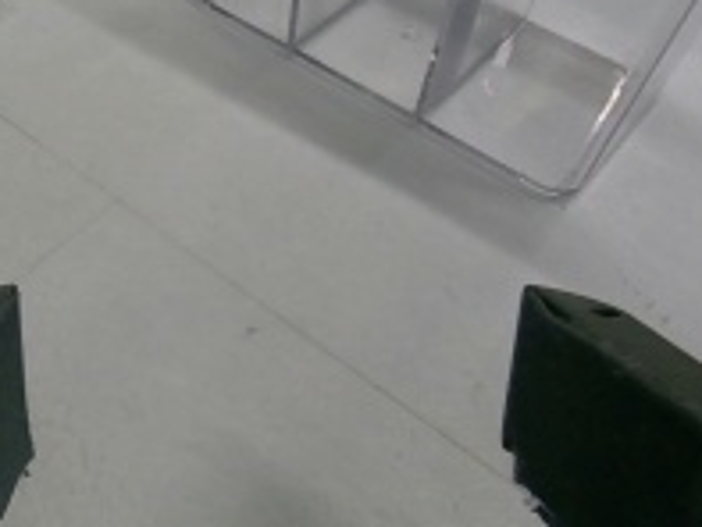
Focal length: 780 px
[request] Find which of the surface at x=390, y=204 and the surface at x=90, y=439 lies farther from the camera.
[reply] the surface at x=390, y=204
[request] If I'm looking through this camera, how far away is the surface at x=436, y=464? Use cm.
[reply] approx. 15.6 centimetres
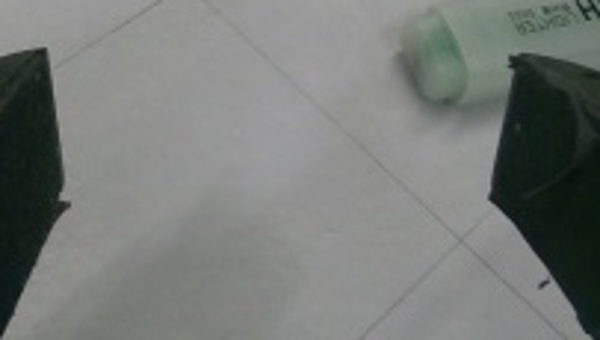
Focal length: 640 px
[request] Find which of the surface at x=143, y=267 and the surface at x=468, y=116 lies farther from the camera.
[reply] the surface at x=468, y=116
[request] If I'm looking through this camera, how far away is the surface at x=332, y=34? Use cm.
[reply] approx. 16.3 centimetres
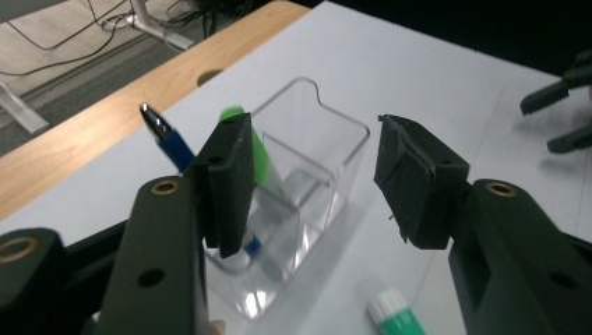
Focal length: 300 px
[request] Find which of the surface at x=560, y=189 and the blue pen at x=169, y=143 lies farther from the camera.
[reply] the surface at x=560, y=189
[request] If I'm looking through this camera, how far away is the surface at x=155, y=123? Use cm.
[reply] approx. 12.7 centimetres
